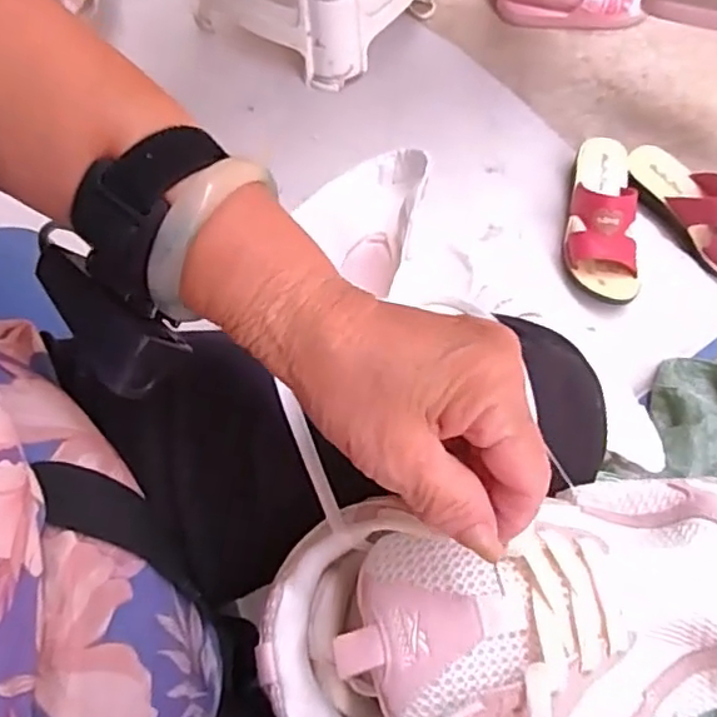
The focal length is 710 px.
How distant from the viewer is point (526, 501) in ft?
0.79

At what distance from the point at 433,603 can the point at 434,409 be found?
97mm

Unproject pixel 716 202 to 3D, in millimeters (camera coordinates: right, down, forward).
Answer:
(420, -186, 830)

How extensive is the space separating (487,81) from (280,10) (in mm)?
298

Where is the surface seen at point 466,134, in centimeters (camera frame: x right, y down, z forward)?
(14.6, -30.6, 95.0)

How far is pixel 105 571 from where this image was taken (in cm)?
29.0

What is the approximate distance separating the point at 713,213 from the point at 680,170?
10.5cm

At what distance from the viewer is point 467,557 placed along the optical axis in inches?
11.54

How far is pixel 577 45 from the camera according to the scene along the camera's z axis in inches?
40.74

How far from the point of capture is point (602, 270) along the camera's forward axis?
2.785ft

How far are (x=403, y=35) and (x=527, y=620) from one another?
0.93 m

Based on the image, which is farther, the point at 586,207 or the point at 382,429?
the point at 586,207

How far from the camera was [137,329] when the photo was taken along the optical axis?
27.4 cm

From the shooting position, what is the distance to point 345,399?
0.758 ft

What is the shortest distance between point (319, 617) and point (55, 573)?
11.6 cm

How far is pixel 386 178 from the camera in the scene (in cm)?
58.2

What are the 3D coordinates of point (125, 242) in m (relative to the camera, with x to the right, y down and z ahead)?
(-0.083, -0.042, 0.248)

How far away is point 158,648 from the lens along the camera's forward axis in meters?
0.30

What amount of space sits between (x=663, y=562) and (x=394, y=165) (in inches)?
15.19
